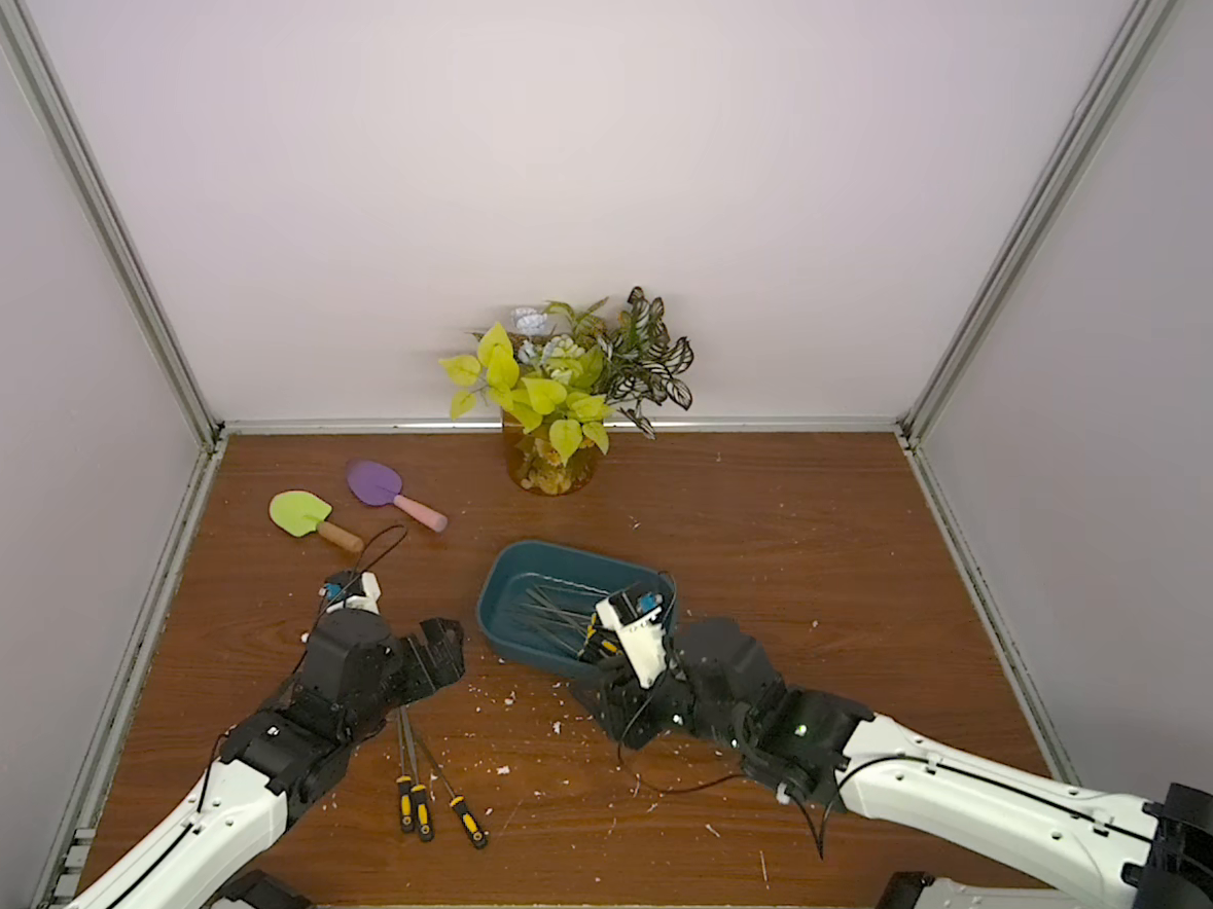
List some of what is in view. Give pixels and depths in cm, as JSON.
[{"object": "green toy shovel", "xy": [302, 515], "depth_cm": 112.6}, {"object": "amber vase with plants", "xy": [562, 372], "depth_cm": 103.8}, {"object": "purple toy shovel", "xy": [381, 487], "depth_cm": 116.8}]
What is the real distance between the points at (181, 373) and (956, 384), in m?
1.204
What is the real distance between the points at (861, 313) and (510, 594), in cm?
65.9
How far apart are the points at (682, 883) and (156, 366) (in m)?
1.006
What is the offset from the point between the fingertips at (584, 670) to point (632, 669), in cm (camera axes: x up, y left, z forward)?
2.3, -3.7, -9.1
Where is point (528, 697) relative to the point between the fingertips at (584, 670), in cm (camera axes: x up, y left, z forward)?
-6.9, 5.9, 14.6
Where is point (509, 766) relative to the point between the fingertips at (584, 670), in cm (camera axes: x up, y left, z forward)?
-13.5, 8.1, 8.9
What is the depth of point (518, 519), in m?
1.134
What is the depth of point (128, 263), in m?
1.004
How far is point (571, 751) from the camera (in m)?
0.892
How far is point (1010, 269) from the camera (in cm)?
100.6
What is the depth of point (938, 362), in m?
1.160
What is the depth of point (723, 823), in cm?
84.3
